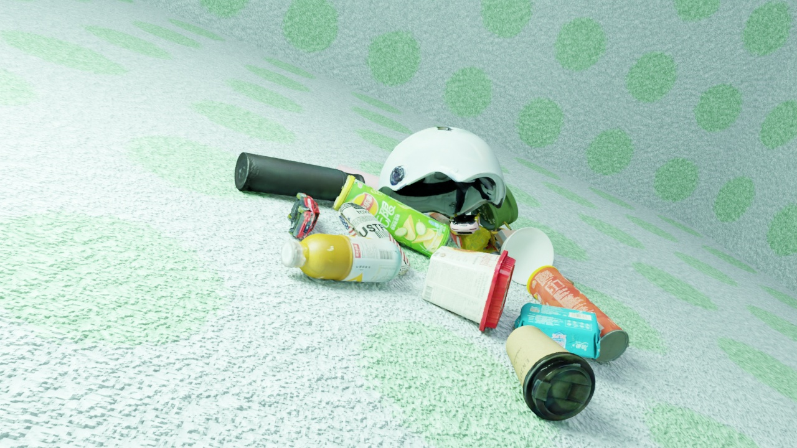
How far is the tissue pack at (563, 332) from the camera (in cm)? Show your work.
Edges: (514, 323), (600, 338)
True size across the view ≈ 13.9 cm
Apparent size = √((600 − 514)² + (338 − 323)²) = 87 px
Focal length ≈ 570 px
Distance = focal length × true size ÷ apparent size = 570 × 13.9 ÷ 87 = 91.1 cm
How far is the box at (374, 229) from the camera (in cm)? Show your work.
Edges: (341, 205), (408, 269)
True size across the view ≈ 15.7 cm
Apparent size = √((408 − 341)² + (269 − 205)²) = 93 px
Distance = focal length × true size ÷ apparent size = 570 × 15.7 ÷ 93 = 96.2 cm
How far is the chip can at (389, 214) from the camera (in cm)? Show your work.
Edges: (341, 189), (446, 244)
True size across the view ≈ 22.1 cm
Apparent size = √((446 − 341)² + (244 − 189)²) = 119 px
Distance = focal length × true size ÷ apparent size = 570 × 22.1 ÷ 119 = 105.9 cm
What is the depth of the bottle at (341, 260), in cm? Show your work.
Edges: (281, 253), (402, 263)
True size across the view ≈ 17.7 cm
Apparent size = √((402 − 281)² + (263 − 253)²) = 121 px
Distance = focal length × true size ÷ apparent size = 570 × 17.7 ÷ 121 = 83.4 cm
